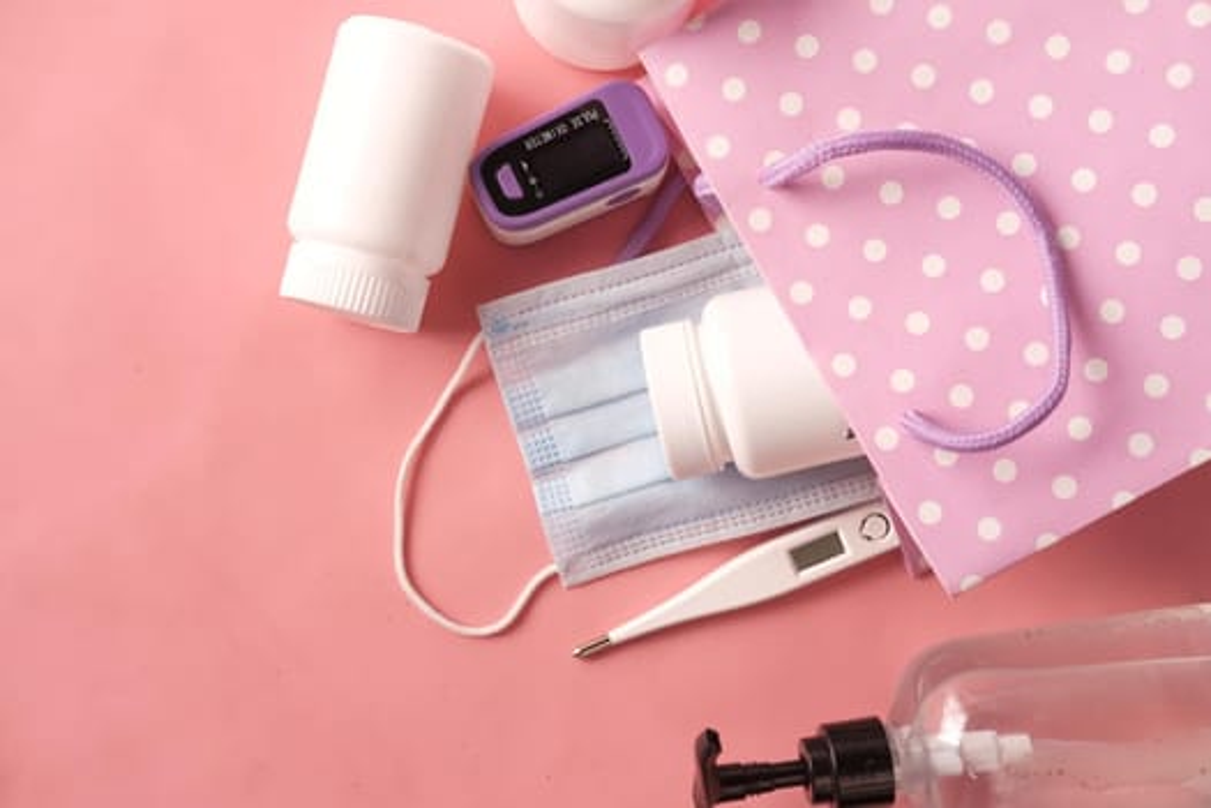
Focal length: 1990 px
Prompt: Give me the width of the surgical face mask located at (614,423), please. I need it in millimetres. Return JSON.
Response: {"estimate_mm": 151}

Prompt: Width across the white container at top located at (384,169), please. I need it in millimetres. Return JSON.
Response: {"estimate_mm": 49}

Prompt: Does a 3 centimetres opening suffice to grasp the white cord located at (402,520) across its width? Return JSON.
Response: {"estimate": false}

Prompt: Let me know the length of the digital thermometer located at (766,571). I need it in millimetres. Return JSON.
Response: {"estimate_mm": 113}

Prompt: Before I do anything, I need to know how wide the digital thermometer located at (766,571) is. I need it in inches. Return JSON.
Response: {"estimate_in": 0.7}

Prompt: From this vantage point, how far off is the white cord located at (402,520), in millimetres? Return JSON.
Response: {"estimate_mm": 657}

